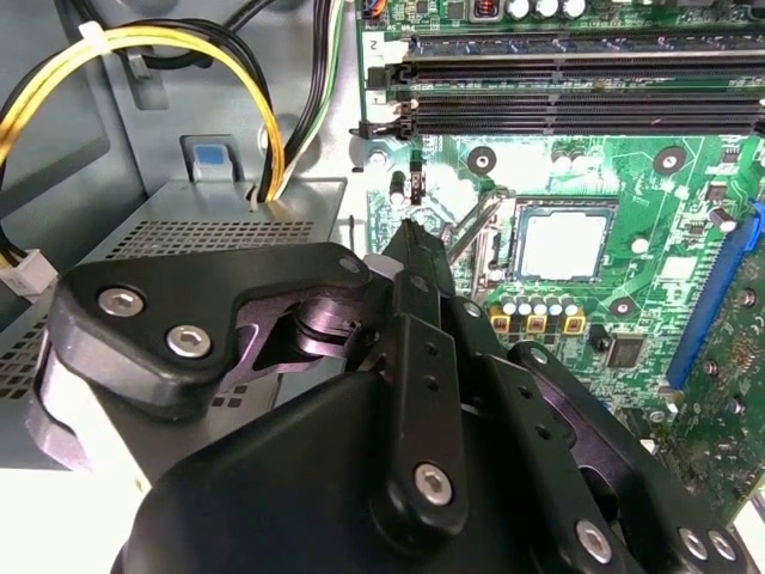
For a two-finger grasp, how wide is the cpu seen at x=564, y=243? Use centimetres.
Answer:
3.8cm
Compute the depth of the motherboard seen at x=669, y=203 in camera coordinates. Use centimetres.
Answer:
20.1cm
